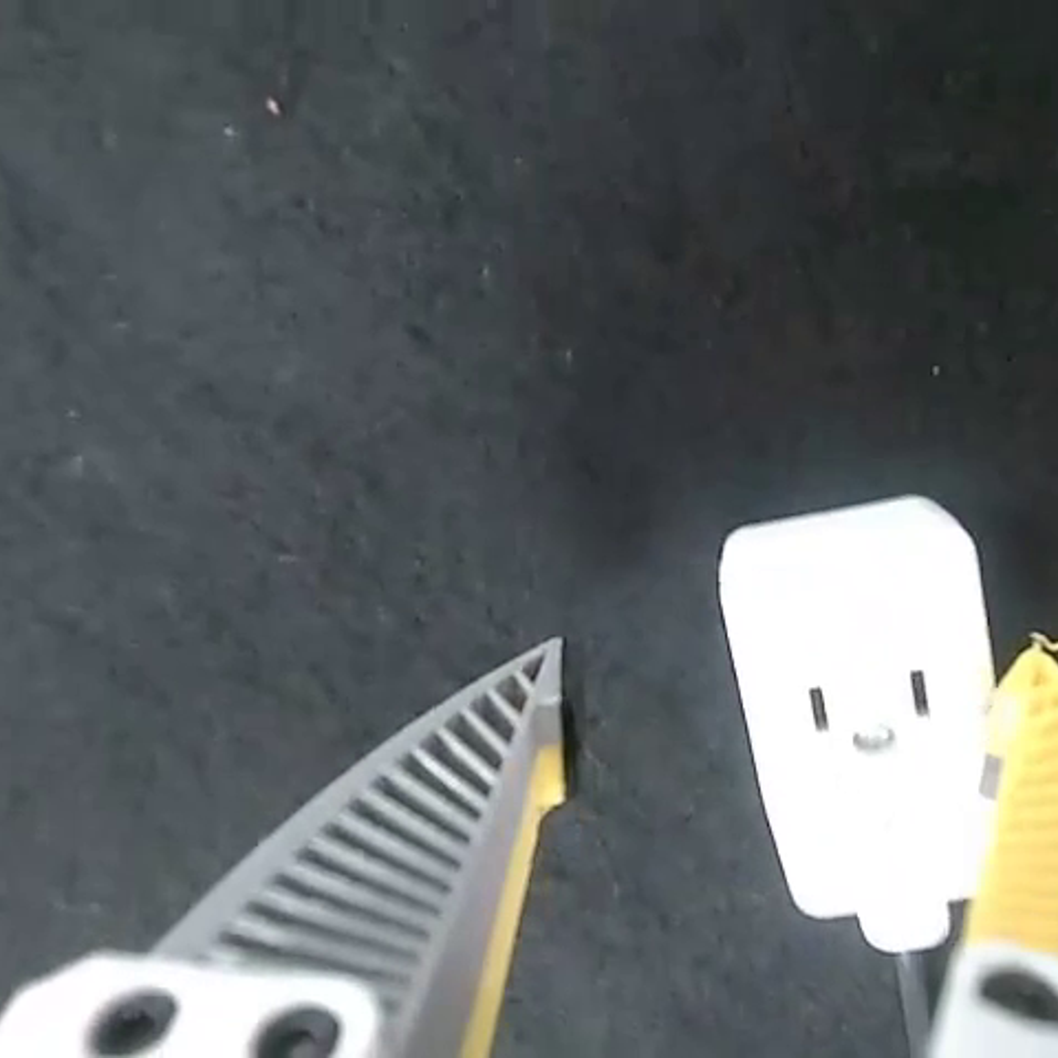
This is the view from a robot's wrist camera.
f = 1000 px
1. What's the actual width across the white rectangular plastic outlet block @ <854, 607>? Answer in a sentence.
It measures about 2.7 cm.
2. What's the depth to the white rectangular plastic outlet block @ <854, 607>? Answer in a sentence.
It's about 11.3 cm away.
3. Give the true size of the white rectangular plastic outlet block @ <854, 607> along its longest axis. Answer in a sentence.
It's 5.3 cm long.
